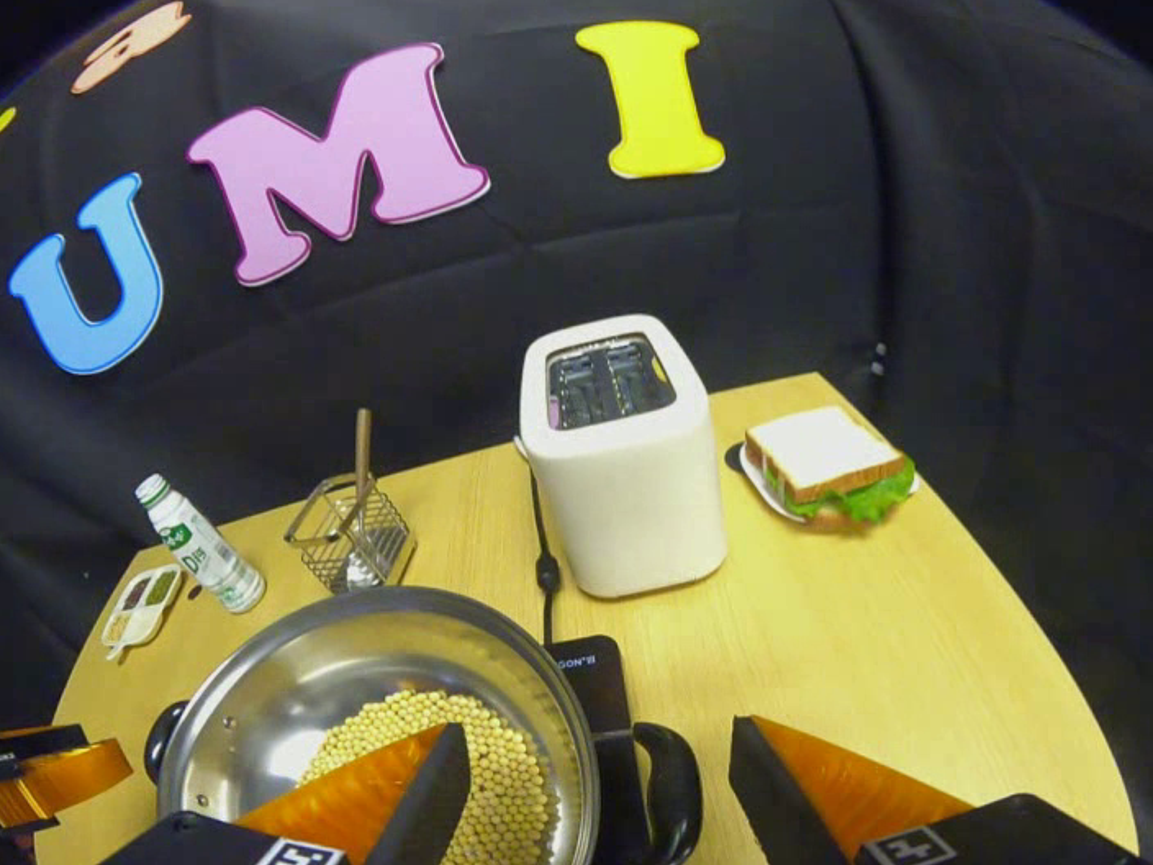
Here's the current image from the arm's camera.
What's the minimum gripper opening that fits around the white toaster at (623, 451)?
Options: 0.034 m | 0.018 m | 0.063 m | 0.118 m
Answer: 0.118 m
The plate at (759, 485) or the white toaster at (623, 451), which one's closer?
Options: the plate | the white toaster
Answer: the white toaster
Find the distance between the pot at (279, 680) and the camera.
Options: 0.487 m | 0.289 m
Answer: 0.289 m
